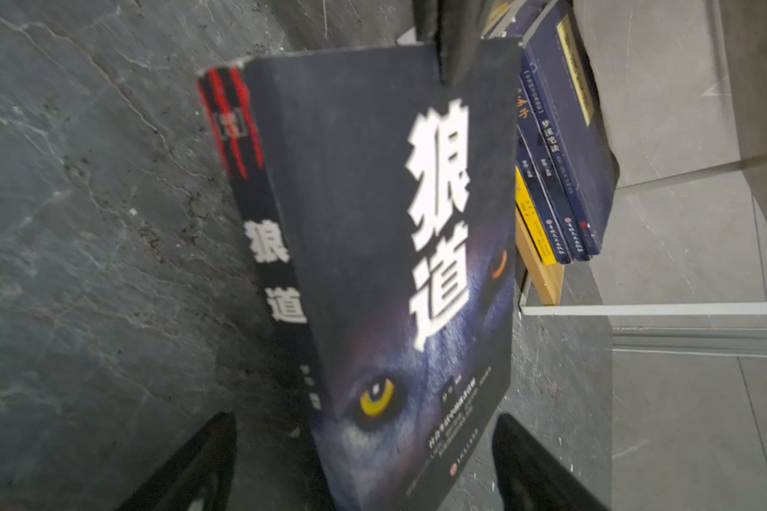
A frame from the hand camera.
(1) Could you work out the full three-part move from my fingertips to the yellow label located at column 567, row 38? Answer in a sentence.
Solution: The gripper-frame move from the fingertips to the yellow label located at column 567, row 38 is 17 cm right, 11 cm up and 27 cm forward.
(2) Is the navy book located at column 558, row 76 left or right of the gripper, and by how much? Answer in a sentence.
Solution: In the left-right direction, the navy book located at column 558, row 76 is displaced from the claw by 15 cm right.
(3) What's the approach-axis offset to the navy book located at column 558, row 76 from the fingertips? Answer in a sentence.
Solution: In the pointing direction, the distance still to close between the jaws and the navy book located at column 558, row 76 is 23 cm.
(4) Quick one: in the hand's frame, is the navy book located at column 558, row 76 up or down from the tool line, and how far? Answer in a sentence.
Solution: In the wrist view, the vertical jog that puts the tool tip in line with the navy book located at column 558, row 76 is 9 cm up.
